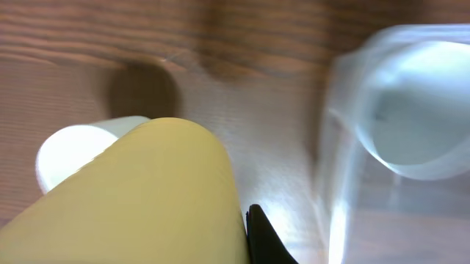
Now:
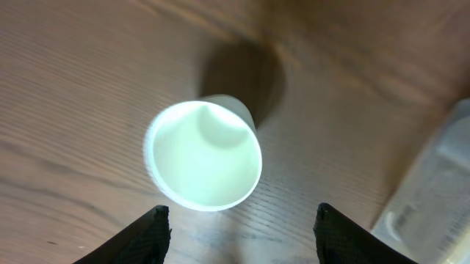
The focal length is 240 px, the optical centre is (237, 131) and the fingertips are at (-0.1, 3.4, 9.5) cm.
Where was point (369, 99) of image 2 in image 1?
[259, 81]
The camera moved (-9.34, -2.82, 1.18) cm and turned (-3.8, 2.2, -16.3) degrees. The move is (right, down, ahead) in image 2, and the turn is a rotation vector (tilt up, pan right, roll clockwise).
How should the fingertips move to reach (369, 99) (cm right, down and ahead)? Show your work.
Same point in image 1: (259, 81)
Lens distortion: small
Without the rotation = (259, 81) rotated by (3.8, -2.2, 16.3) degrees = (266, 72)
Disparity in x = 266 − 369 = -103 px
Pixels from centre = 266 − 237 = 29 px
Depth = (focal length × move right − pixels from centre × move ahead) / disparity = (240 × (-9.34) − 29 × 1.18) / (-103) = (-2241.6 − 34.22) / (-103) = -2275.82 / (-103) = 22.1 cm
Right of the camera ≈ 12.4 cm
Down from the camera ≈ -3.0 cm
From the fingertips = (right, down, depth) − fingertips = (12.4, -3.0, 22.1) − (-0.1, 3.4, 9.5) = (12.5, -6.4, 12.6) cm
Is that point where the fingertips would close? no
